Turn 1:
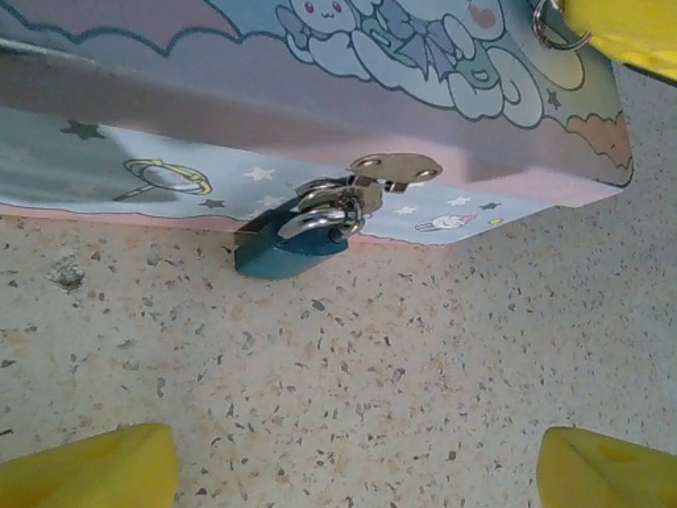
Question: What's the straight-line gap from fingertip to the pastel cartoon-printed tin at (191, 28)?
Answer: 7.6 centimetres

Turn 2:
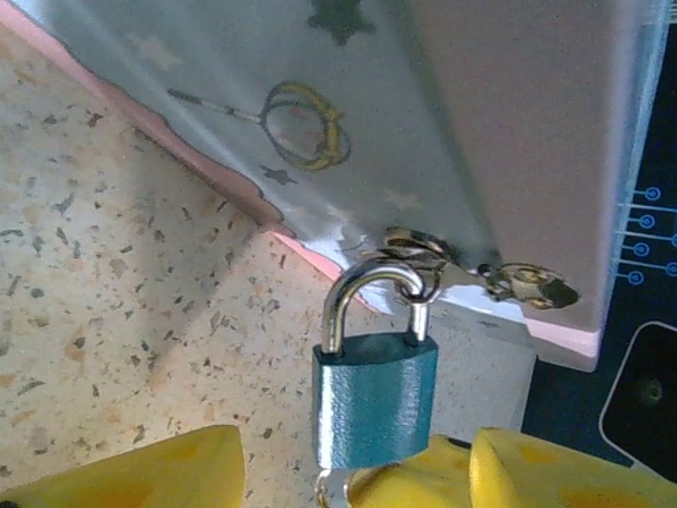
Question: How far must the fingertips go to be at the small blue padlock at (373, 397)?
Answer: 1.0 centimetres

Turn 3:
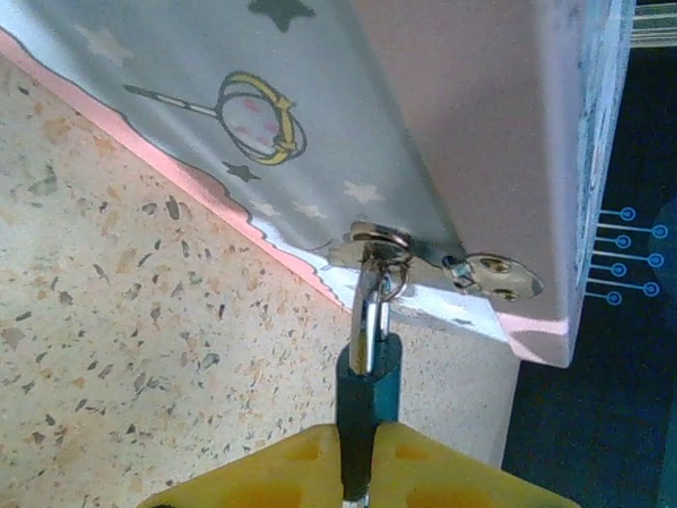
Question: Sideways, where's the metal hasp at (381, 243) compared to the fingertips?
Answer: 0.4 centimetres to the right

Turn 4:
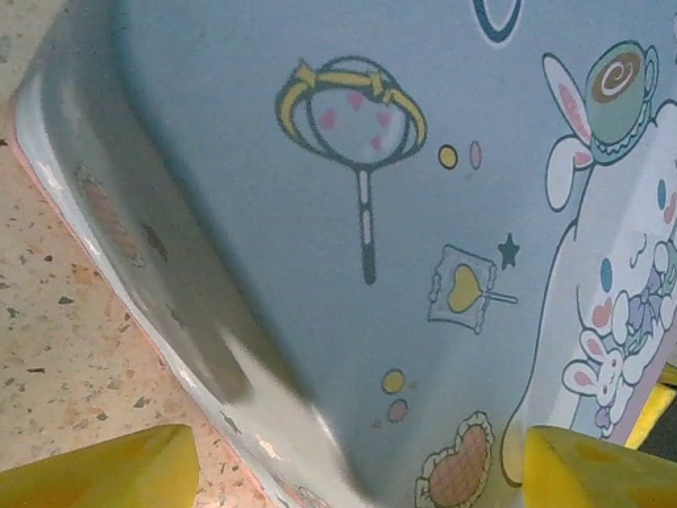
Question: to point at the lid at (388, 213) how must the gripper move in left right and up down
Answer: 0.4 centimetres to the right, 5.0 centimetres up

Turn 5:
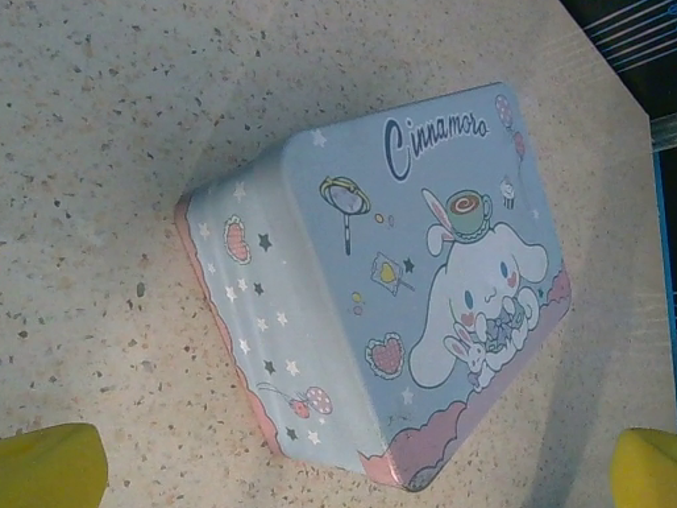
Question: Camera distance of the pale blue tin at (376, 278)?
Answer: 17.4 centimetres

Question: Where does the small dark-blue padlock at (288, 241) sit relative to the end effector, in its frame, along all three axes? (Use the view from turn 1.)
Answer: 1.8 centimetres to the left, 1.7 centimetres up, 5.4 centimetres forward

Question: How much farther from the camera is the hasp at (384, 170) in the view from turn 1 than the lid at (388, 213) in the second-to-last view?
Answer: 4.5 centimetres

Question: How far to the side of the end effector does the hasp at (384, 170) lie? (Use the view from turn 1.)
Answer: 0.6 centimetres to the right

